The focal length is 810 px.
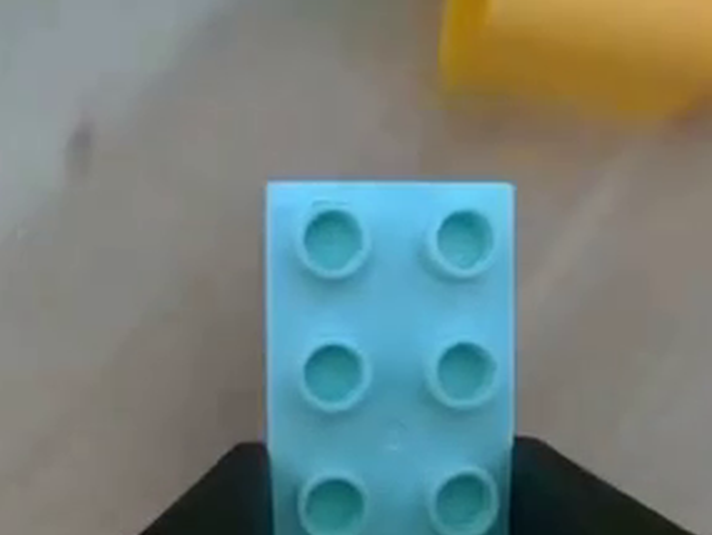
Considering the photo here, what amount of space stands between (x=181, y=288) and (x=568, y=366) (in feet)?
0.214

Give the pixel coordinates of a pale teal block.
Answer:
(390, 426)

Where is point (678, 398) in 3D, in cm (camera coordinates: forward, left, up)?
(13.9, -5.4, -2.2)

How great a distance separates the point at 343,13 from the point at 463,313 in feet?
0.199

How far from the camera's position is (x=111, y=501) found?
0.123 metres

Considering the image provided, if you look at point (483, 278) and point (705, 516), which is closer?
point (483, 278)

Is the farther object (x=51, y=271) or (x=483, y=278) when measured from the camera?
(x=51, y=271)

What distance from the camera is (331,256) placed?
104 millimetres

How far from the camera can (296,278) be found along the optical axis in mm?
103

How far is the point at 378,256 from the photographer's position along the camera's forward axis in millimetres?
104

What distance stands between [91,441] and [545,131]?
9.1 centimetres

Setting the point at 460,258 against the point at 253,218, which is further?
the point at 253,218

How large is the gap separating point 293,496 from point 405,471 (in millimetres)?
15

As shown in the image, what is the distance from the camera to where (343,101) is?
136 mm

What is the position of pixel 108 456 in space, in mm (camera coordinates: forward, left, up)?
(124, 39, -30)

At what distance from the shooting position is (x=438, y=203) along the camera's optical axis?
0.106m

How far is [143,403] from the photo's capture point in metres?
0.125

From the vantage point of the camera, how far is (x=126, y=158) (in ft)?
0.426
